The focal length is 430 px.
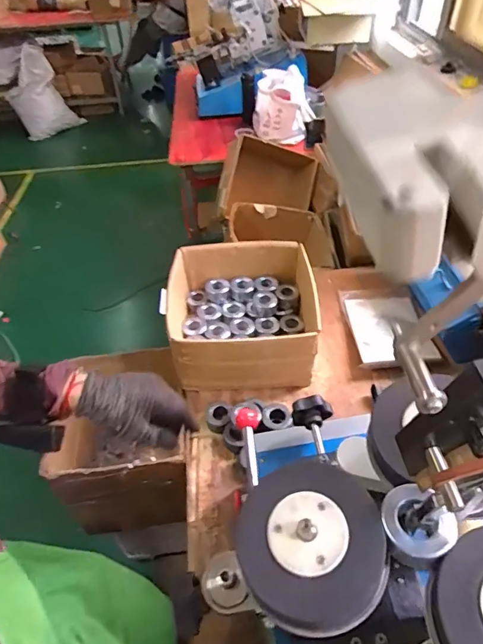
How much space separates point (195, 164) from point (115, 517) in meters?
1.314

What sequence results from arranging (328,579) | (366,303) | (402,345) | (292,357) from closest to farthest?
1. (402,345)
2. (328,579)
3. (292,357)
4. (366,303)

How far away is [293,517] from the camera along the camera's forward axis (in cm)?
40.2

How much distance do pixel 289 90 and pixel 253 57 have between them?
1.492 feet

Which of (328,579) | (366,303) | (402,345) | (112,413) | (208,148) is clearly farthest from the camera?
(208,148)

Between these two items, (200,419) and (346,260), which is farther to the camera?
(346,260)

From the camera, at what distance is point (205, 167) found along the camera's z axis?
5.813 feet

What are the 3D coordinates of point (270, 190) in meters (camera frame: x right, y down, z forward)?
(0.121, -0.551, 1.819)

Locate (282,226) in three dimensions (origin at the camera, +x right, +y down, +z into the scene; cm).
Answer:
(14.4, -33.5, 151.8)

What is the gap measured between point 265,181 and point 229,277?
81.6 centimetres

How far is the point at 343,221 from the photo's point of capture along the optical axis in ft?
4.636

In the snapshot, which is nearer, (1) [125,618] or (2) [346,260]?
(1) [125,618]

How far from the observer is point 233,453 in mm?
879

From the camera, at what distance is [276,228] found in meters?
1.518

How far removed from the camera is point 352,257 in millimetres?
1318

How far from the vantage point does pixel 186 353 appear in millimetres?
914

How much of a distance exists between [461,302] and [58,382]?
390mm

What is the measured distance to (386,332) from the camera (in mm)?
1046

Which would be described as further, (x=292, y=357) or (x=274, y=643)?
(x=292, y=357)

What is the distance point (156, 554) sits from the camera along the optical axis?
1.289 m

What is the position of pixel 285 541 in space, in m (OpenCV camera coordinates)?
(0.039, 0.196, 0.389)

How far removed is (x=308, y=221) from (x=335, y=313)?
1.557 feet

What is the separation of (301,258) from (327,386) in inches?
12.15
